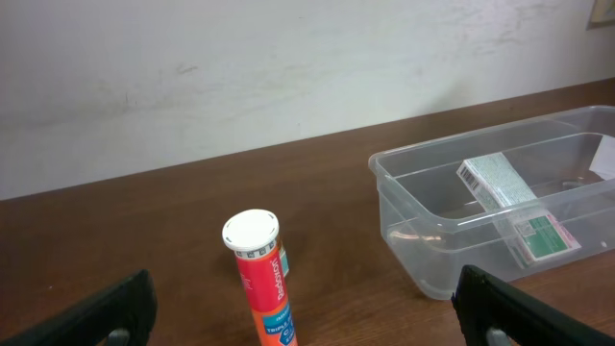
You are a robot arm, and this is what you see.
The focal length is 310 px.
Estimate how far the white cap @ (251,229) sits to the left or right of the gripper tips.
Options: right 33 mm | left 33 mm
left 33 mm
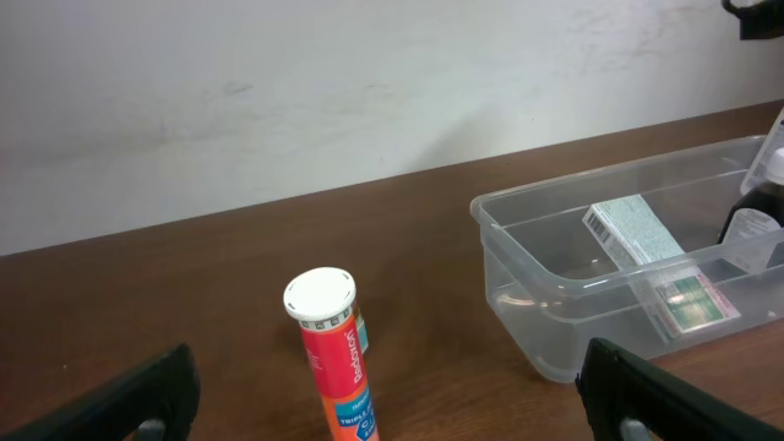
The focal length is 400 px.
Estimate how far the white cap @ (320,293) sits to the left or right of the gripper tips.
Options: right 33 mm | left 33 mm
left 33 mm
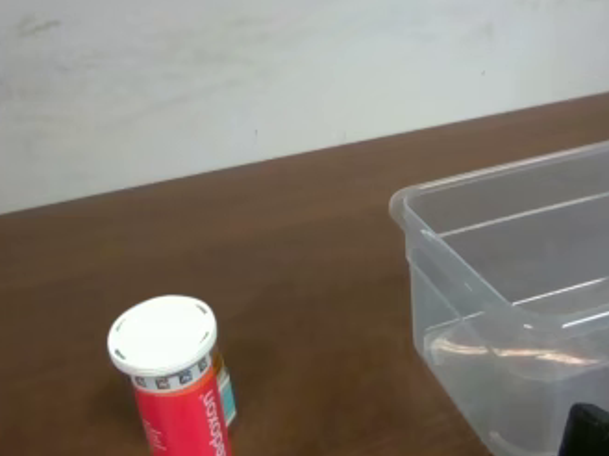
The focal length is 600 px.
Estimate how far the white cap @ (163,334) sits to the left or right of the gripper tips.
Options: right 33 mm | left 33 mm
left 33 mm
